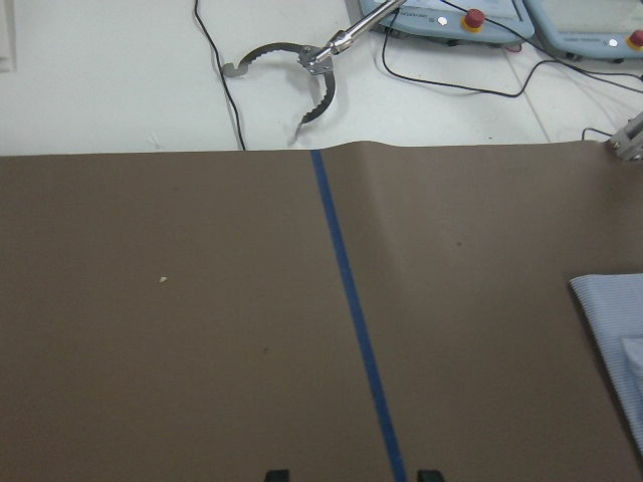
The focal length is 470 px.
- So how far away from us is the spot at [363, 51] in this picture?
- 0.697 meters
- The spot at [102, 306] and the spot at [468, 246]: which is further from the camera?
- The spot at [468, 246]
- Distance of the spot at [468, 246] relative to the spot at [538, 203]?
- 0.109 meters
- Tell me how far into the scene the spot at [227, 299] sits, measured from the camera.
- 0.373 meters
- Identify whichever of the spot at [595, 85] and the spot at [244, 328] lies farther from the camera.
- The spot at [595, 85]
- What distance separates the spot at [538, 203] from the camera?
- 0.496 meters
- What distance separates the spot at [102, 306] from the spot at [363, 51]?
- 0.532 meters
